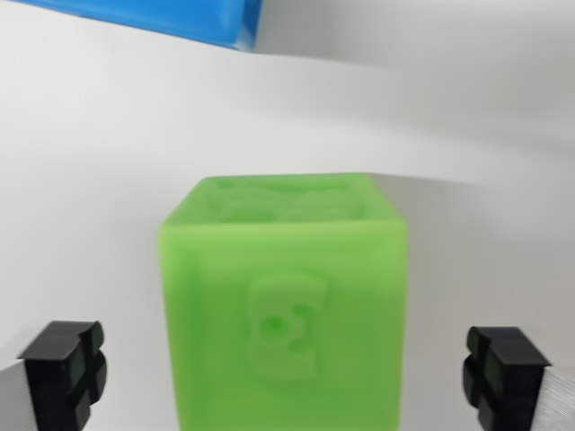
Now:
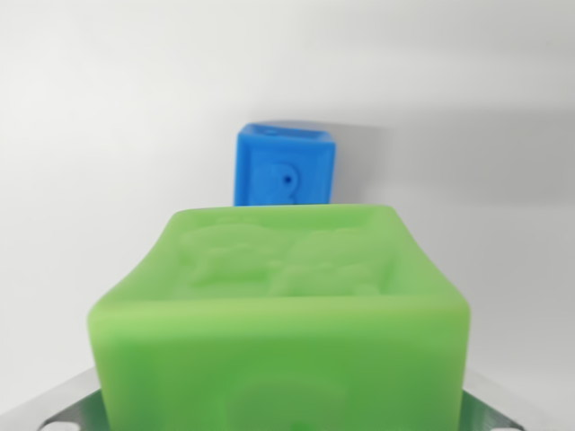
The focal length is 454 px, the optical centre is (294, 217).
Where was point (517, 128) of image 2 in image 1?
out of view
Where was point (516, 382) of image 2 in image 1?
out of view
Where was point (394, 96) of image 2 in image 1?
out of view
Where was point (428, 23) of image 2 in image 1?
out of view
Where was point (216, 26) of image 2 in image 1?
out of view
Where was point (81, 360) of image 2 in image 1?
out of view
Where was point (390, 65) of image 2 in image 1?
out of view
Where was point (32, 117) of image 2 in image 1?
out of view
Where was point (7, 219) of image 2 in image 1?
out of view
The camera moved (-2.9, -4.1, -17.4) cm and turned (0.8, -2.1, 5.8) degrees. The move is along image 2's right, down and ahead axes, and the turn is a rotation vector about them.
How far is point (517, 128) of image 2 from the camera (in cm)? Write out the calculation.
Same point in image 1: out of view, so can't triangulate
Depth by eye ≈ 29.5 cm
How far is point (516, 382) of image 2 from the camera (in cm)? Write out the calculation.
Same point in image 1: out of view, so can't triangulate
Depth by eye ≈ 34.8 cm
